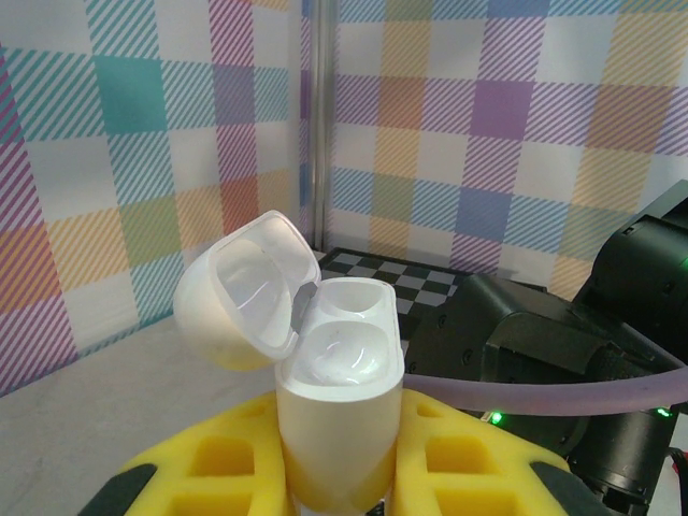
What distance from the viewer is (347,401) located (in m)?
0.06

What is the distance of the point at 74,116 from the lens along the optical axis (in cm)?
46.9

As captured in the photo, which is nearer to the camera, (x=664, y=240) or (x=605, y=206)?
(x=664, y=240)

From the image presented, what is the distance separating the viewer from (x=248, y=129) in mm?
706

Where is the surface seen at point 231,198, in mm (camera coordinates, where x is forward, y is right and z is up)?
(705, -177, 102)

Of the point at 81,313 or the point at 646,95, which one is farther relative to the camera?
the point at 646,95

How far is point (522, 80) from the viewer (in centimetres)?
65.0

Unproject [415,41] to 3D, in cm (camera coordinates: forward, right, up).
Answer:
(71.7, 13.3, 37.3)

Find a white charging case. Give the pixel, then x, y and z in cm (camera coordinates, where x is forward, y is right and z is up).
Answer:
[339, 413], at (6.0, 0.0, -2.2)

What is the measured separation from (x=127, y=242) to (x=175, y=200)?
9.3 centimetres

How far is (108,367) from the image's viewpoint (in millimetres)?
498

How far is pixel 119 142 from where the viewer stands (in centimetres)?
52.1

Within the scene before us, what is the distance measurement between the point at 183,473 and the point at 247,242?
39 mm

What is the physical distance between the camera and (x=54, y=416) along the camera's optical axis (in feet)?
1.39

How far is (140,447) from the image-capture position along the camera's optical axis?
0.39 meters

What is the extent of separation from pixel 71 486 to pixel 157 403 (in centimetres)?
10.6

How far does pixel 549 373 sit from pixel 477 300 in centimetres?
3.9

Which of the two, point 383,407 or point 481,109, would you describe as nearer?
point 383,407
